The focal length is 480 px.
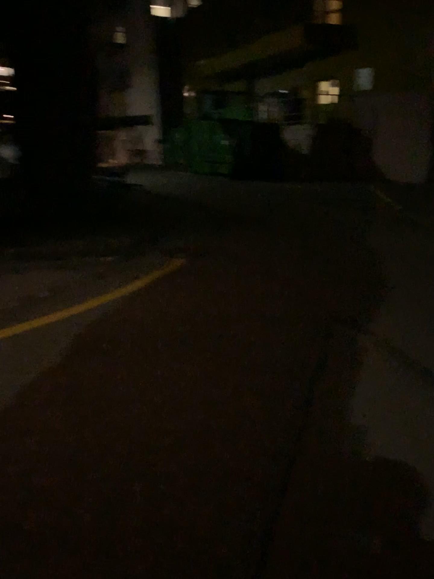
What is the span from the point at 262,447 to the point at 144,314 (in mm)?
2122

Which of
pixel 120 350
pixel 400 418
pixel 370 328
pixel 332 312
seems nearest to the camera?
pixel 400 418

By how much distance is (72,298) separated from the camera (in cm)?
465

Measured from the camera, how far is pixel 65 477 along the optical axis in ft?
7.26

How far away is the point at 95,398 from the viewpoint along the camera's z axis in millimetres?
2902

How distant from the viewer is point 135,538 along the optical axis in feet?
6.17

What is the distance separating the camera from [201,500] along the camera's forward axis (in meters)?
2.10

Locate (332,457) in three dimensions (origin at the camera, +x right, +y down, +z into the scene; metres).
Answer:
(0.58, 0.87, 2.41)

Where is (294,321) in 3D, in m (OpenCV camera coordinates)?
(0.67, 0.33, 4.18)

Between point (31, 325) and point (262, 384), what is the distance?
2.03 meters

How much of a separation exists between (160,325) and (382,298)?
7.27ft

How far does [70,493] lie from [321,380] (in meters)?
1.73

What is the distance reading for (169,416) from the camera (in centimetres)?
274

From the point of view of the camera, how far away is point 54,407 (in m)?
2.78

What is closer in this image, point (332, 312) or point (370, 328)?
point (370, 328)

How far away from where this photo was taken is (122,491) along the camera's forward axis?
2.14 meters

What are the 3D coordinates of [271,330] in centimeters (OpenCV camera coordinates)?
(46, 39, 398)

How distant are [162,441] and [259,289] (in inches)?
106

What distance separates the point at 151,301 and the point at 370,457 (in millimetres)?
2748

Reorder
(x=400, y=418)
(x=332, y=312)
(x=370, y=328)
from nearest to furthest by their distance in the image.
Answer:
(x=400, y=418)
(x=370, y=328)
(x=332, y=312)

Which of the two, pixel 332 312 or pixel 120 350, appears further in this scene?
pixel 332 312

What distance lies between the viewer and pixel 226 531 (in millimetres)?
1927
